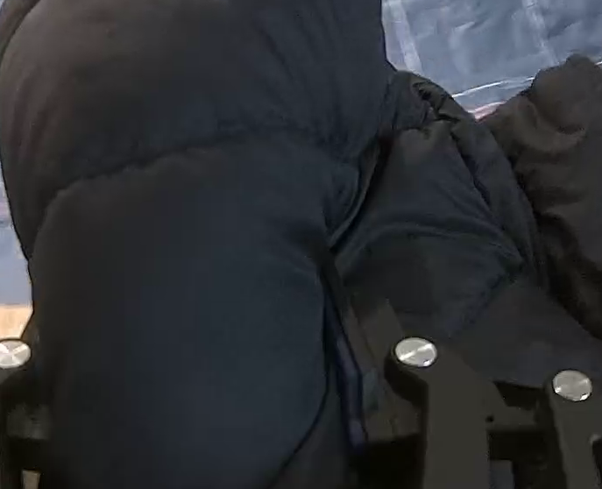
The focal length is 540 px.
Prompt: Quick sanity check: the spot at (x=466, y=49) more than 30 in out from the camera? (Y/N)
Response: Y

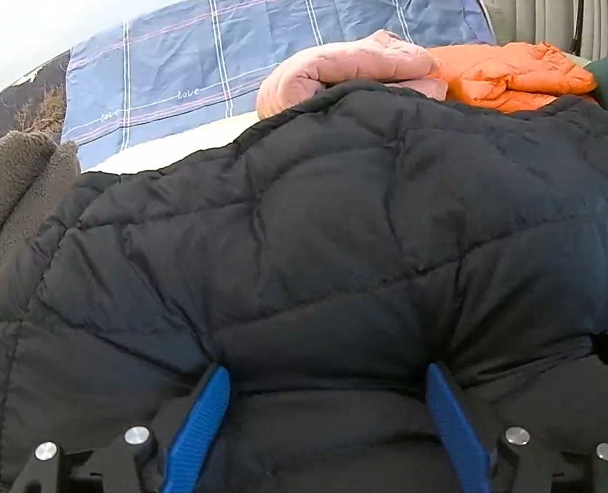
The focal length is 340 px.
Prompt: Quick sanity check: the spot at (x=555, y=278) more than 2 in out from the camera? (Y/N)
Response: Y

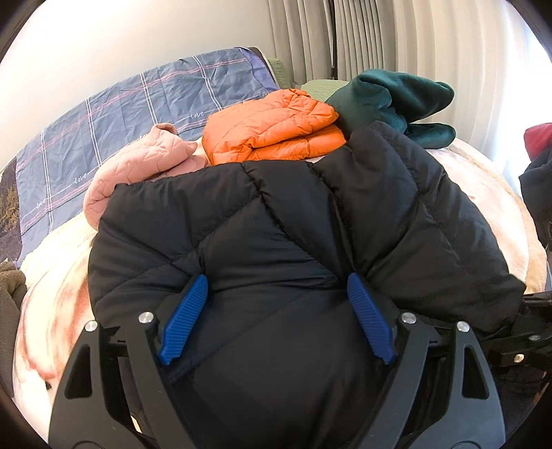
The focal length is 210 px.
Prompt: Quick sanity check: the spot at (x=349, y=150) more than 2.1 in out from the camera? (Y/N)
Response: Y

